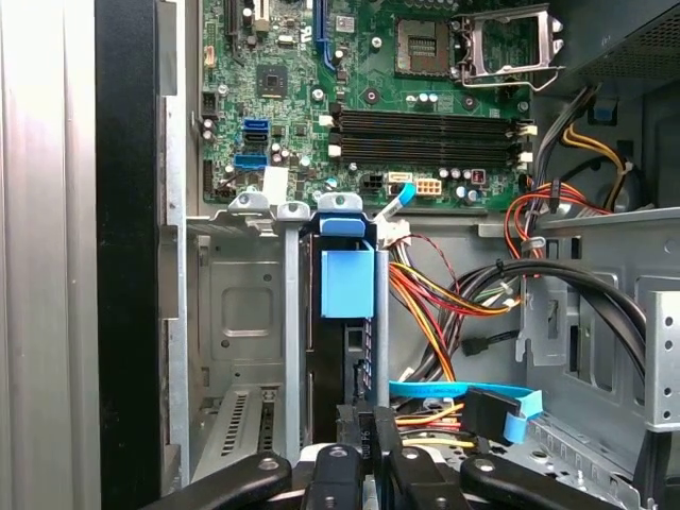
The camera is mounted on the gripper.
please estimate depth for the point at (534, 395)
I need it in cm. 14.6 cm.
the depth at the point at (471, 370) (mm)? 334 mm.
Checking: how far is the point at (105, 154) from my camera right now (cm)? 13.4 cm.
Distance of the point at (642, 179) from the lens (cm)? 33.9 cm.
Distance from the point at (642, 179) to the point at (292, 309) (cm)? 32.9 cm.
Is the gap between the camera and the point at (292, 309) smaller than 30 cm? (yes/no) Yes.
